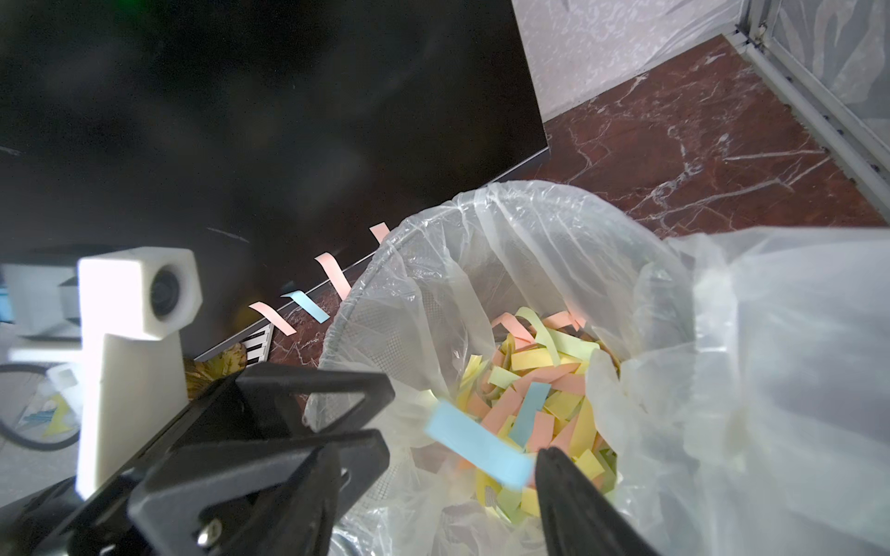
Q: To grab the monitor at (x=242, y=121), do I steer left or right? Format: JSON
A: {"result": "left"}
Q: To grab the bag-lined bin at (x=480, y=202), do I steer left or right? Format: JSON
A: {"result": "right"}
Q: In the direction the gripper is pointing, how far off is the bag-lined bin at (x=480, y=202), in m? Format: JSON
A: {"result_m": 0.160}
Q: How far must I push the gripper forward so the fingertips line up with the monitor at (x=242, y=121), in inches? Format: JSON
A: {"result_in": 8.1}
